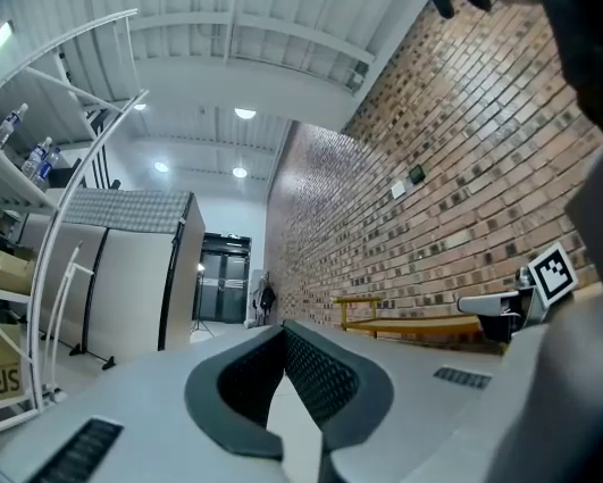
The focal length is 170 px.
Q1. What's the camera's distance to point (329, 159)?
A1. 1.95 m

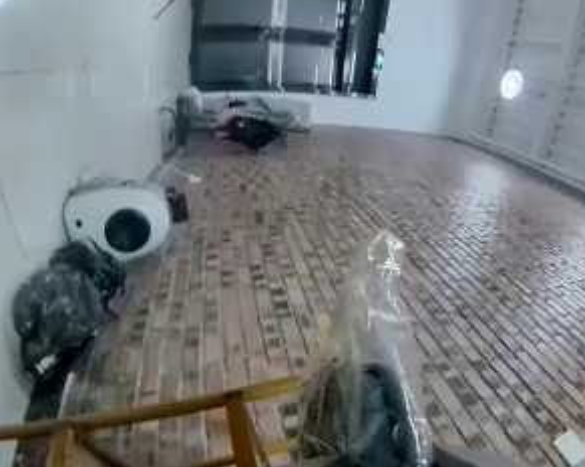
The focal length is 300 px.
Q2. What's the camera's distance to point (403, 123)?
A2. 5.76 m

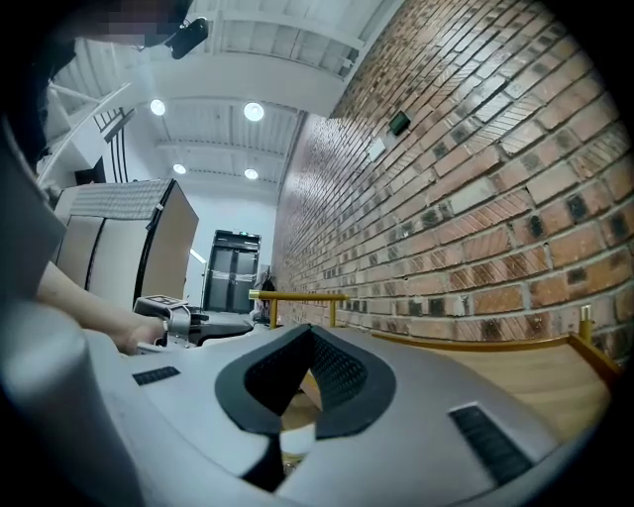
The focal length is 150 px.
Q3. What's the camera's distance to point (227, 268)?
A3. 5.32 m

